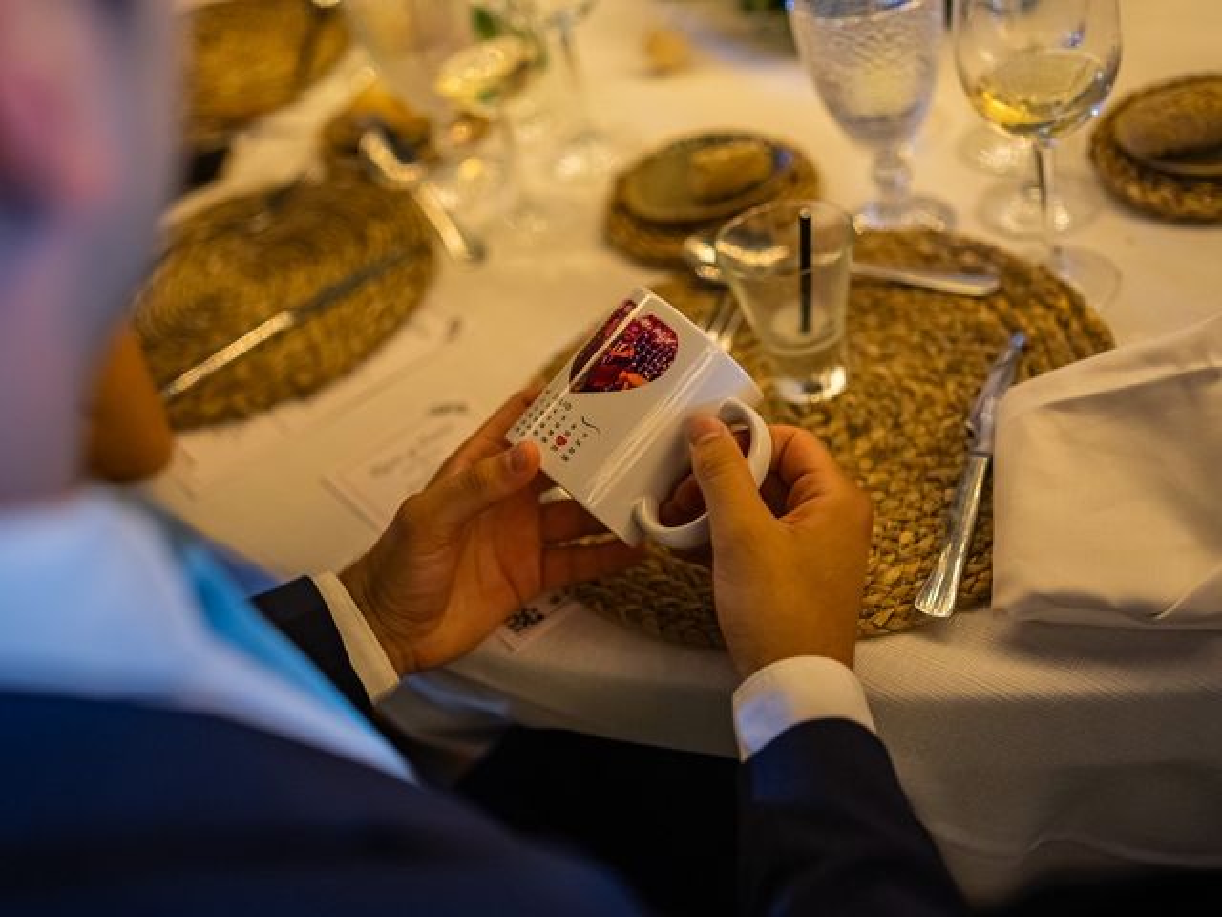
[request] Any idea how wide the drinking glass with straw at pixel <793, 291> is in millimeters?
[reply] Just about 62 mm.
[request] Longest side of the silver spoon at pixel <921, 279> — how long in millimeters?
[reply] It comes to about 193 mm.
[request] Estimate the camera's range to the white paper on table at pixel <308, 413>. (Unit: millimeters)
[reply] Around 1117 mm.
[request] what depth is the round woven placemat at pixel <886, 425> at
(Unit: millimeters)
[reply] Looks like 950 mm.
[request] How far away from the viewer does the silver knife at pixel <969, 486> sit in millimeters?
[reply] Roughly 885 mm from the viewpoint.
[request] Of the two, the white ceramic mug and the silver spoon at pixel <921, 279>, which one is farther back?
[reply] It would be the silver spoon.
